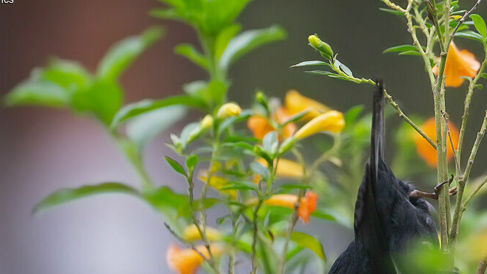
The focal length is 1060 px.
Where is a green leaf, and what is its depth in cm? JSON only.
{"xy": [83, 194], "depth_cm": 49.7}
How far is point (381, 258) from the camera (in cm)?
44.3
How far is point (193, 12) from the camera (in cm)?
50.6
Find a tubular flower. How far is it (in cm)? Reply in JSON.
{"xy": [189, 260], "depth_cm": 52.1}
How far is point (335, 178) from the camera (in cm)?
63.6
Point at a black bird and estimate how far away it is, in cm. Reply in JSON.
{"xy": [382, 235], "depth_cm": 44.4}
